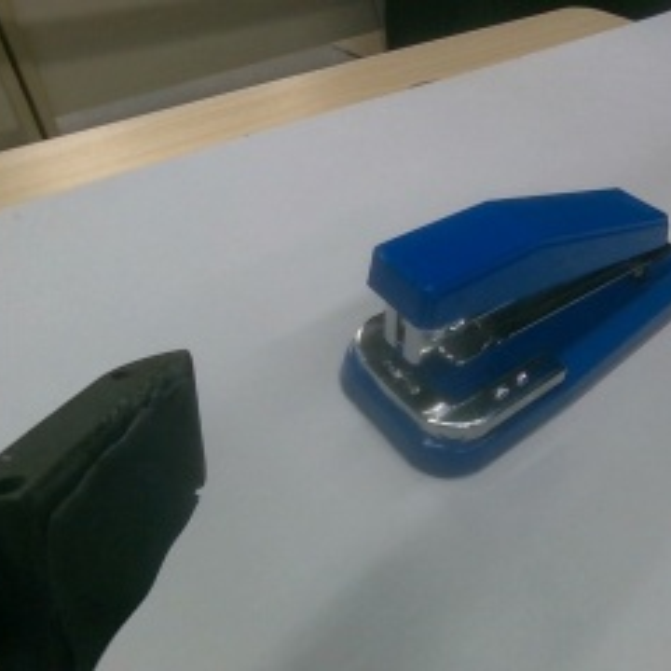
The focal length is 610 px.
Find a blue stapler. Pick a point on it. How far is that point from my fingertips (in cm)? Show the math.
Where the fingertips would meet: at (468, 376), depth ≈ 11.4 cm
Blue stapler: at (527, 286), depth ≈ 16.7 cm
Forward = object depth - fingertip depth = 16.7 - 11.4 = 5.3 cm
Right of the fingertips ≈ 2.1 cm
Down from the fingertips ≈ -2.1 cm
Straight-line distance = sqrt(forward^2 + right^2 + down^2) = sqrt(5.3^2 + 2.1^2 + (-2.1)^2) = 6.1 cm
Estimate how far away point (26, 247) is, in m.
0.24
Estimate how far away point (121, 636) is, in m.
0.14
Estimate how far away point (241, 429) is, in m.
0.18
